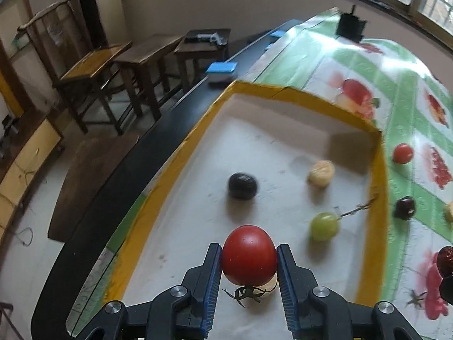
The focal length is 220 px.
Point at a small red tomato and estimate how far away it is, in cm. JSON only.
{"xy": [249, 253], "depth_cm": 10.7}
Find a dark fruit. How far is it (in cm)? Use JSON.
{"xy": [243, 187], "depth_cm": 19.1}
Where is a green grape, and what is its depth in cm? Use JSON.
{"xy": [325, 225], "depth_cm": 18.1}
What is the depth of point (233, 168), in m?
0.22
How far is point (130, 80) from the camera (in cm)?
102.5
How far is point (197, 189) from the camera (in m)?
0.21
